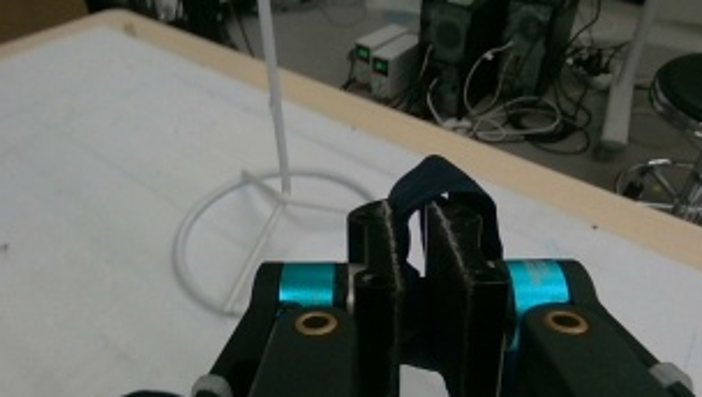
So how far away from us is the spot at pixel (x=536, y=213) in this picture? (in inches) approximately 13.2 in
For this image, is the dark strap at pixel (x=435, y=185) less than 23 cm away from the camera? yes
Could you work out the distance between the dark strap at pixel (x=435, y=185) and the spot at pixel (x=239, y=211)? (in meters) approximately 0.240 m
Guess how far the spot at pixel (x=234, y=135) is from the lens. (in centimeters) approximately 42.0 cm
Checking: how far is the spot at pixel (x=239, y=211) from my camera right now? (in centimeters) approximately 34.7 cm
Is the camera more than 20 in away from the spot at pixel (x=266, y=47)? no
